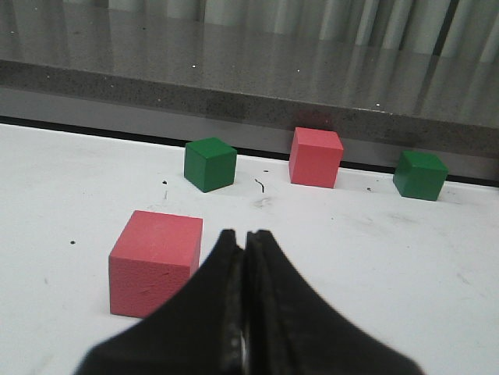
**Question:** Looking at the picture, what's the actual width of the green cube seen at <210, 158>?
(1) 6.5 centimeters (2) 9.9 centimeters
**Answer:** (1) 6.5 centimeters

